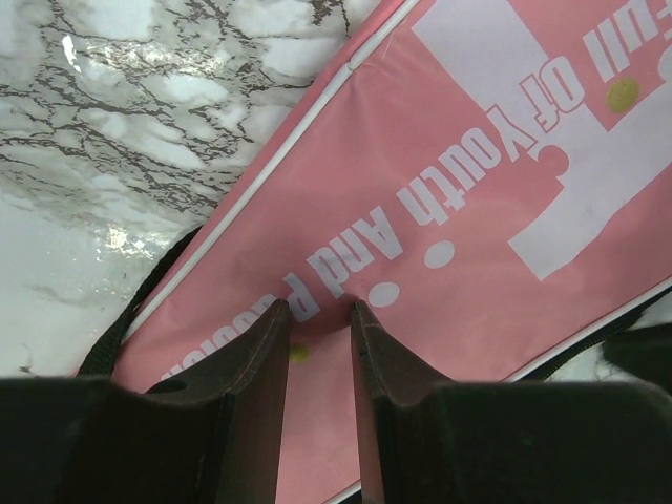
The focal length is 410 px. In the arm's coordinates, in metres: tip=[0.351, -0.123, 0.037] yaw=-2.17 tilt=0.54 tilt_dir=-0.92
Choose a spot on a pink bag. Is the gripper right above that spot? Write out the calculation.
Pink bag: at (467, 179)
Where the gripper would land: (319, 303)
Offset right in the image ≈ 0.054 m
Offset up in the image ≈ 0.044 m
Image right, in the arm's axes = (cos(yaw), sin(yaw)) = (cos(-2.17), sin(-2.17)) = (-0.564, -0.826)
Image up, in the arm's axes = (-sin(yaw), cos(yaw)) = (0.826, -0.564)
Move = offset right × image right + offset up × image up = 0.054 × (-0.564, -0.826) + 0.044 × (0.826, -0.564) = (0.006, -0.069) m
Target = tip + move = (0.351, -0.123) + (0.006, -0.069) = (0.357, -0.192) m
Distance to move = √(0.006² + (-0.069)²) = 0.069 m
Lined up (within 0.02 m)? 0.069 ≥ 0.02, so no
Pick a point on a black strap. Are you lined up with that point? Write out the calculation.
Black strap: at (99, 362)
Where the gripper would land: (319, 303)
Offset right in the image ≈ -0.085 m
Offset up in the image ≈ -0.024 m
Image right, in the arm's axes = (cos(yaw), sin(yaw)) = (cos(-2.17), sin(-2.17)) = (-0.564, -0.826)
Image up, in the arm's axes = (-sin(yaw), cos(yaw)) = (0.826, -0.564)
Move = offset right × image right + offset up × image up = -0.085 × (-0.564, -0.826) + (-0.024) × (0.826, -0.564) = (0.028, 0.084) m
Target = tip + move = (0.351, -0.123) + (0.028, 0.084) = (0.379, -0.039) m
Distance to move = √(0.028² + 0.084²) = 0.089 m
Lined up (within 0.02 m)? 0.089 ≥ 0.02, so no
